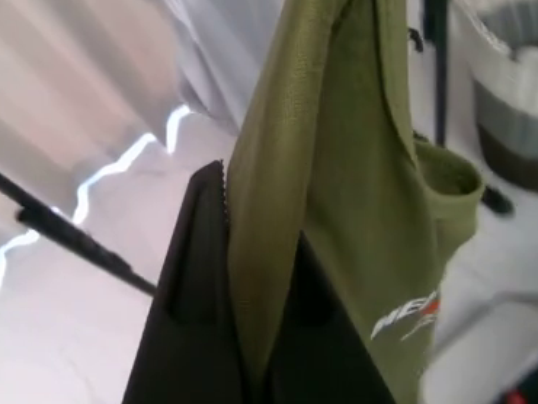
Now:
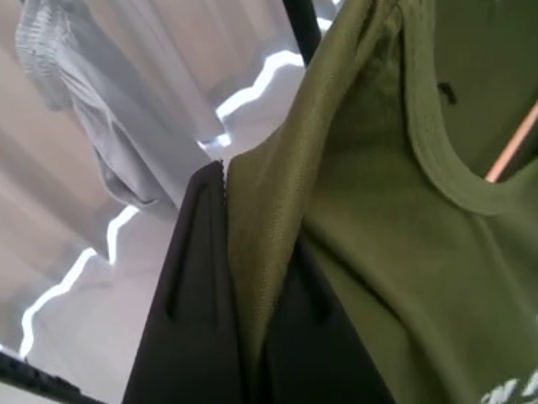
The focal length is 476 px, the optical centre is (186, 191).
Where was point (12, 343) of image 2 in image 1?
[68, 209]
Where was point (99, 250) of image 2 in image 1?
[158, 137]
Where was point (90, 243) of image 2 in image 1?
[151, 128]
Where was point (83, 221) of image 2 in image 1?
[147, 106]
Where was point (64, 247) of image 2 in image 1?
[126, 128]
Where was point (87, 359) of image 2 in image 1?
[135, 238]
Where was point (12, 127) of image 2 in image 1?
[95, 1]
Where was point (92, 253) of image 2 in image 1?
[151, 138]
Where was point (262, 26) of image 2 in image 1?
out of view
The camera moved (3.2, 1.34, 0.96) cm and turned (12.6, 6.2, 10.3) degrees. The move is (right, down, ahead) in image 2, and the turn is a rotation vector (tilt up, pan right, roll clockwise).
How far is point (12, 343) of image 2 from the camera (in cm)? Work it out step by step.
In image 1: (68, 209)
Lens distortion: small
With the camera's turn undone = (68, 209) rotated by (-12.6, -6.2, -10.3) degrees = (21, 346)
Parallax in x = 21 − 12 = 9 px, too small to triangulate
Depth ≈ 151.7 cm
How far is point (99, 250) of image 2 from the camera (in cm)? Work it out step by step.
In image 1: (158, 137)
Lens distortion: small
With the camera's turn undone = (158, 137) rotated by (-12.6, -6.2, -10.3) degrees = (106, 252)
Parallax in x = 106 − 99 = 7 px, too small to triangulate
Depth ≈ 161.6 cm
